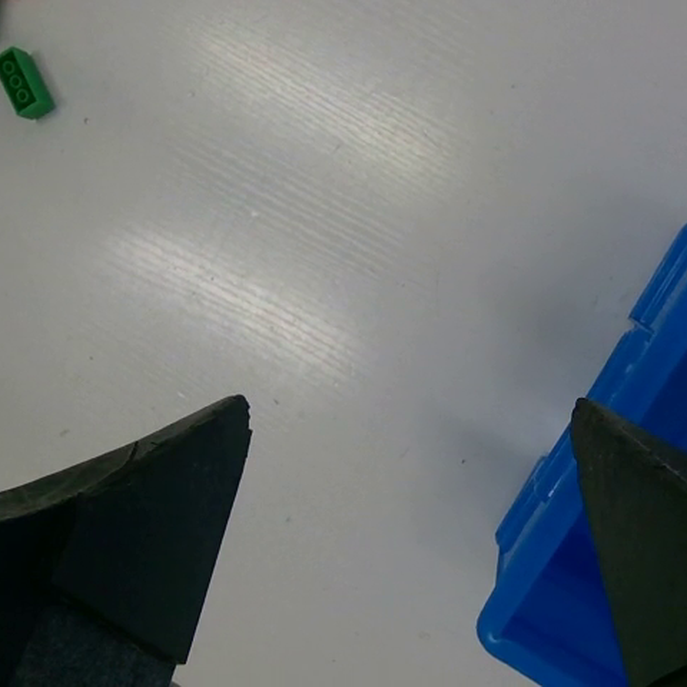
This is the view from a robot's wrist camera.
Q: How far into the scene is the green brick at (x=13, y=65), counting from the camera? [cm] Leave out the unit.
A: 29.3
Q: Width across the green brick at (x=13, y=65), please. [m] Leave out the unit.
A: 0.020
